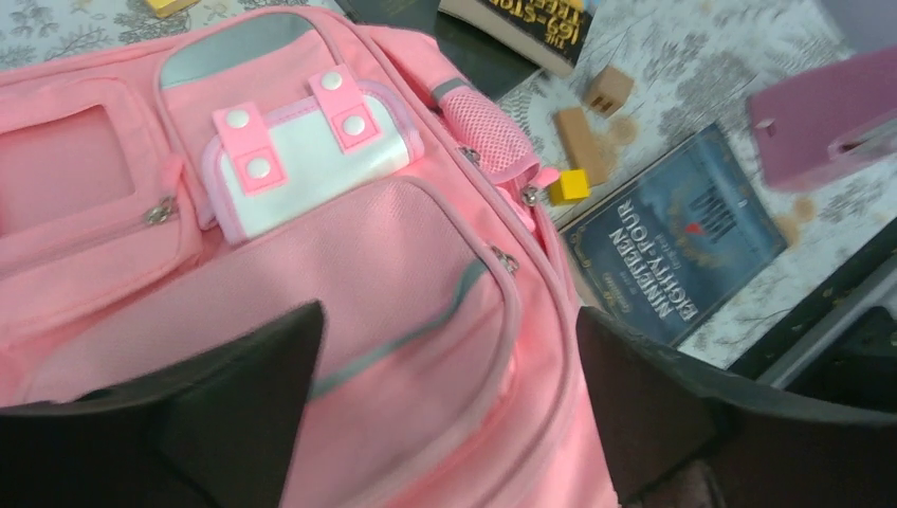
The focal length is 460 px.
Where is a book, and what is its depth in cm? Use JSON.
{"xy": [674, 242], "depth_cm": 41.1}
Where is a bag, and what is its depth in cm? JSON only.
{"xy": [262, 164], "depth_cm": 24.9}
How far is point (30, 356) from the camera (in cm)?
22.4
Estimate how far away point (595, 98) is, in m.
0.42
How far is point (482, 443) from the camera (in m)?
0.20
